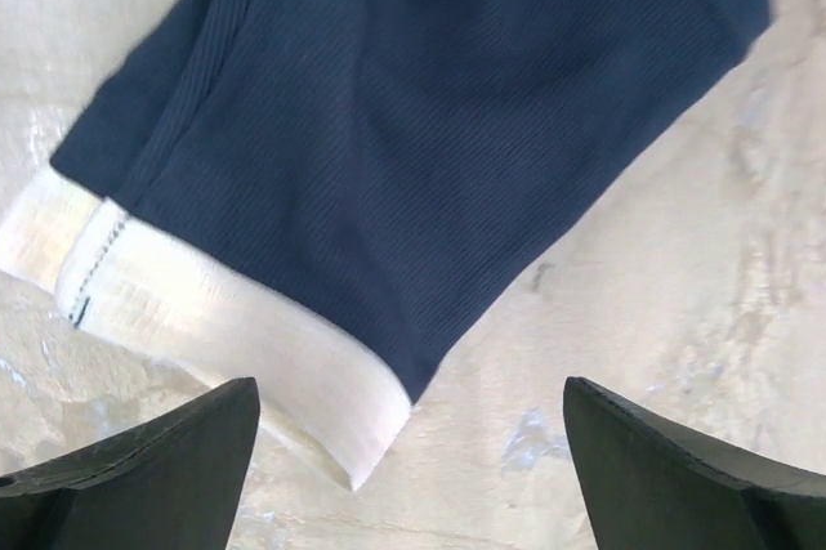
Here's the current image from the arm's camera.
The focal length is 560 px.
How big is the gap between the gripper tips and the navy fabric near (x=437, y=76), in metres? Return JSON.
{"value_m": 0.102}
